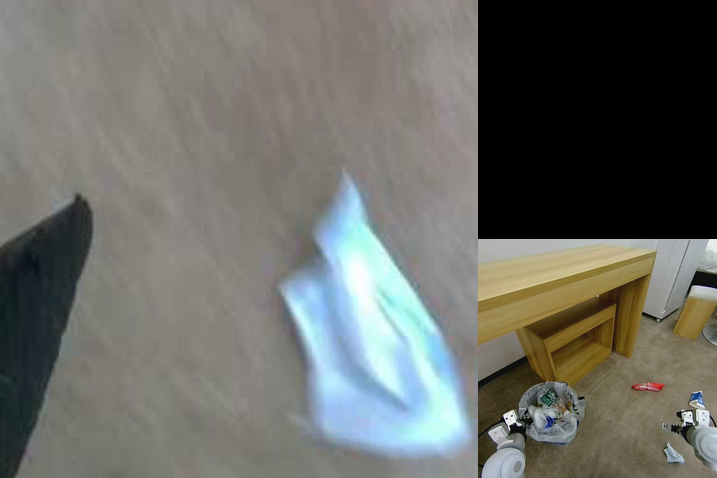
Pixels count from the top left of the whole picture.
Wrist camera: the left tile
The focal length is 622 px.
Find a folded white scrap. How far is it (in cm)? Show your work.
Position in the image: (375, 359)
Edge pixels: (299, 339), (424, 306)
Apparent size = √((424 − 299)² + (339 − 306)²) = 129 px
Actual size ≈ 6.5 cm
Depth = focal length × actual size ÷ apparent size = 622 × 6.5 ÷ 129 = 31.3 cm
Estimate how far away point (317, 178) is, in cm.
31.6
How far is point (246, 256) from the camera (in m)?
0.312
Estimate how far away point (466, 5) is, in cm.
32.6
